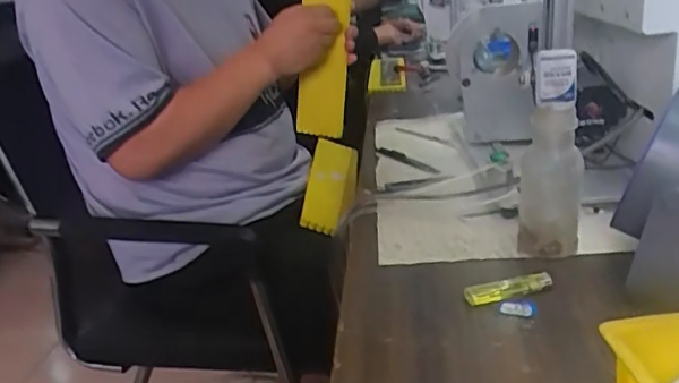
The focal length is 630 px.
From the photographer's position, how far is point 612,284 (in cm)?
55.8

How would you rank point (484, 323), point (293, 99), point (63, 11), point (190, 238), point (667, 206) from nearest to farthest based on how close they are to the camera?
point (667, 206), point (484, 323), point (63, 11), point (190, 238), point (293, 99)

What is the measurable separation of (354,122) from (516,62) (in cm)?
41.7

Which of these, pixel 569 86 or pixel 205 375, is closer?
pixel 569 86

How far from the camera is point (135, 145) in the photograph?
2.772 feet

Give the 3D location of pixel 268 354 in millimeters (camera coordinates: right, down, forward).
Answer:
(-100, 230, 899)

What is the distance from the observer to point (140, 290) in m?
0.987

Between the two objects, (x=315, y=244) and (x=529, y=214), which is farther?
(x=315, y=244)

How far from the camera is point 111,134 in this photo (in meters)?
0.828

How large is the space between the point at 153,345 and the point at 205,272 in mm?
163

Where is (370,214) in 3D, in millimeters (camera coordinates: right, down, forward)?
(37, 27, 749)

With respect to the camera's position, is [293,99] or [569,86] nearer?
[569,86]

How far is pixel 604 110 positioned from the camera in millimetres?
740

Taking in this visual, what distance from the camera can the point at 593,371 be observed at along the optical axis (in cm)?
45.7

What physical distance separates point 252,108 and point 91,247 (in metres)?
0.333

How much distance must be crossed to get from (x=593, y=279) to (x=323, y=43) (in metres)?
0.627

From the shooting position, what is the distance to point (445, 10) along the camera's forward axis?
1774 mm

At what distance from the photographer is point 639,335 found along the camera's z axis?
38.3cm

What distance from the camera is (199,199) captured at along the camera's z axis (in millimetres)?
969

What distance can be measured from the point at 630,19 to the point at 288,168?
56.8cm

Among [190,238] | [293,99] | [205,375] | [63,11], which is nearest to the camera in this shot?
[63,11]

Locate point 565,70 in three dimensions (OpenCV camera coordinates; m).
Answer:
(0.203, -0.109, 0.571)

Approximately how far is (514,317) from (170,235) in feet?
1.690
